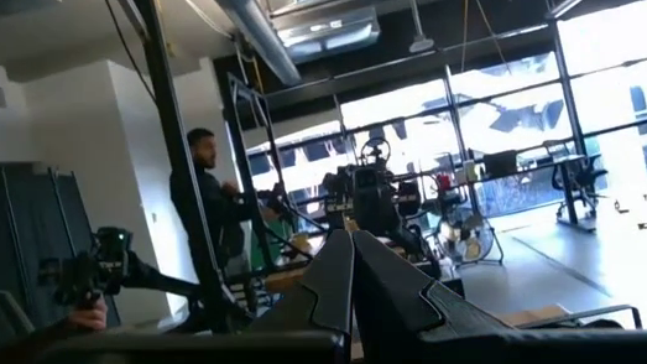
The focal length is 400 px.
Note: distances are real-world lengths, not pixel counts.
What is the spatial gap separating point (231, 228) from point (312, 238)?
1.521 feet

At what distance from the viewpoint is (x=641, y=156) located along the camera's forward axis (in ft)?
13.58

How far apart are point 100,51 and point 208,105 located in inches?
45.38

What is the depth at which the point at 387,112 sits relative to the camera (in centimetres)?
454.5

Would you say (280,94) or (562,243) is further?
(280,94)

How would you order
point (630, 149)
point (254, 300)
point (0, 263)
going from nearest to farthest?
1. point (254, 300)
2. point (0, 263)
3. point (630, 149)

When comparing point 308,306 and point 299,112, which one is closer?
point 308,306

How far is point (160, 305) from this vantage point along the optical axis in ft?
13.14

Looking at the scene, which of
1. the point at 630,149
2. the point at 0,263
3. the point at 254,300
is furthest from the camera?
the point at 630,149

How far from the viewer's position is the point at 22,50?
3.56 meters

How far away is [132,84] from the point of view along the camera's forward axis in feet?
13.62

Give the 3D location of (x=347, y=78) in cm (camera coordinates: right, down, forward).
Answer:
(26.5, -117.0, 458.8)

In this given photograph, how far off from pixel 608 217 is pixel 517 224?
2.794 feet

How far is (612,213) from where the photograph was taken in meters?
4.08

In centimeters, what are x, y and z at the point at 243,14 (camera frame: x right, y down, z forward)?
(-53.5, -111.4, 267.9)

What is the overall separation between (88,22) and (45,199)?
1.56 metres

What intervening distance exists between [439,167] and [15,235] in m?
3.92

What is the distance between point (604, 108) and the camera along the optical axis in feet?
13.75

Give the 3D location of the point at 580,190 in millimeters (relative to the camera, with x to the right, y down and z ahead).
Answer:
(2646, 83, 4137)

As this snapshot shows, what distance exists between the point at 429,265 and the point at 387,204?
1.058ft

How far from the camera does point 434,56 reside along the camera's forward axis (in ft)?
14.65

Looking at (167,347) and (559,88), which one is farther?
(559,88)

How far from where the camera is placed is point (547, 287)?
2984 mm
